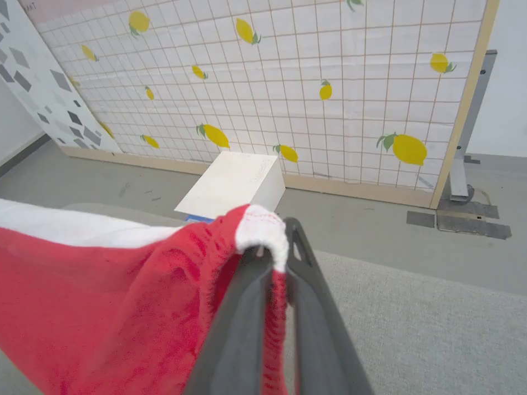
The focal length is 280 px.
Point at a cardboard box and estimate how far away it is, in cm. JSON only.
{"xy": [239, 181], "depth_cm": 83.6}
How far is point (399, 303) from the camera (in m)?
0.288
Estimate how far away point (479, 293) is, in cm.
29.0
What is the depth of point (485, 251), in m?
0.673
